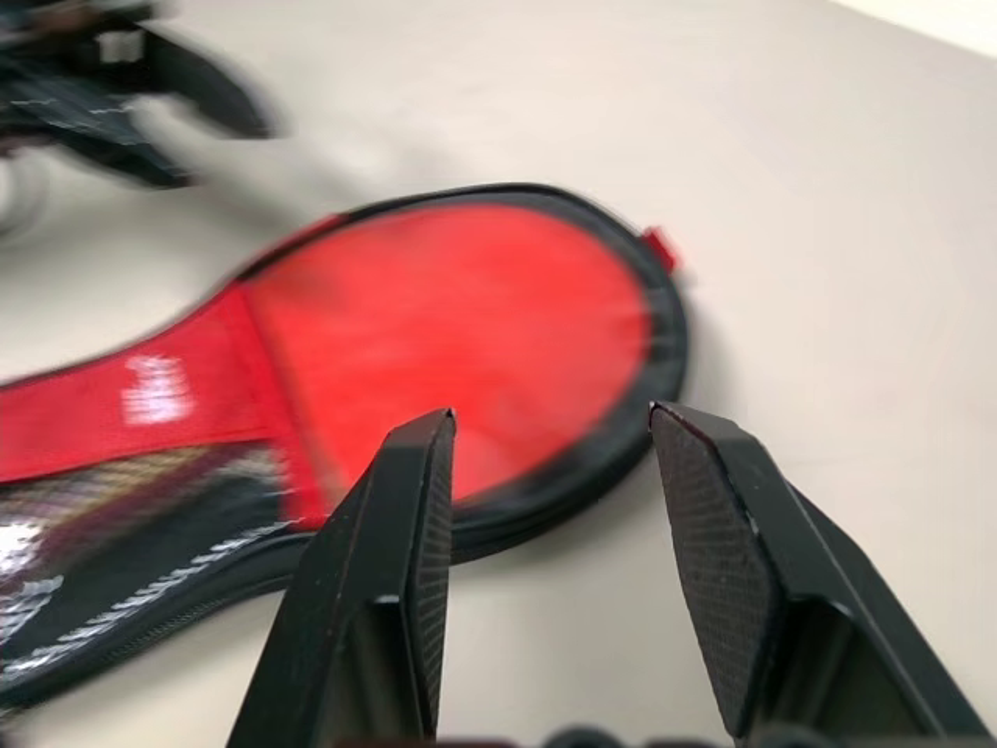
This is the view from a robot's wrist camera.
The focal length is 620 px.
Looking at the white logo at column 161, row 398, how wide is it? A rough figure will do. Roughly 2 centimeters.
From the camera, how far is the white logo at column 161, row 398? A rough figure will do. Roughly 21 centimeters.
